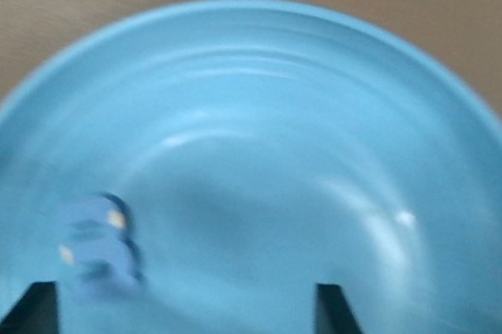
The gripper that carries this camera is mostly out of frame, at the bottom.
To center the blue plate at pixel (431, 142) on the tool axis, the gripper moves 0.080 metres right and 0.054 metres up.
To be level with the blurred pale blue letter, the gripper must still advance 0.017 metres.
The approach-axis offset between the TCP and the blue plate is 0.014 metres.
The gripper's vertical error to the blurred pale blue letter, expressed in its own frame, is 0.019 metres up.
Laterally, the blurred pale blue letter lies away from the gripper tips by 0.030 metres left.
